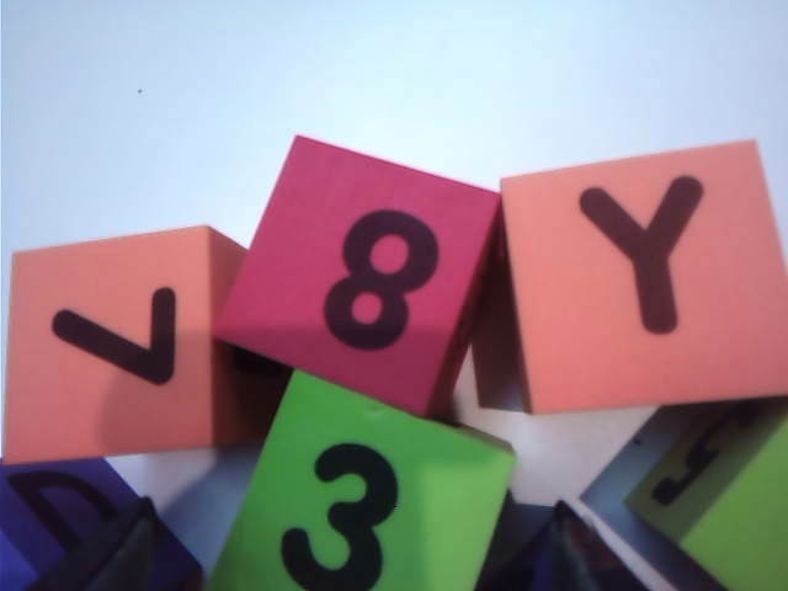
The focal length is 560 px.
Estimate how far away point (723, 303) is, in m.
0.108
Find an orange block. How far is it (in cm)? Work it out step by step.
Pixel: (118, 369)
Opposite edges: (130, 237), (149, 451)
Apparent span = √((149 - 130)² + (451 - 237)²) = 215 px
Real span ≈ 4.9 cm
Distance from the camera = focal length × real span / apparent span = 560 × 4.9 / 215 = 12.8 cm
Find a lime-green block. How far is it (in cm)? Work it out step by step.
Pixel: (431, 480)
Opposite edges: (253, 480), (483, 559)
Apparent span = √((483 - 253)² + (559 - 480)²) = 243 px
Real span ≈ 4.9 cm
Distance from the camera = focal length × real span / apparent span = 560 × 4.9 / 243 = 11.3 cm
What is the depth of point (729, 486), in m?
0.102
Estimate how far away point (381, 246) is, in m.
0.122
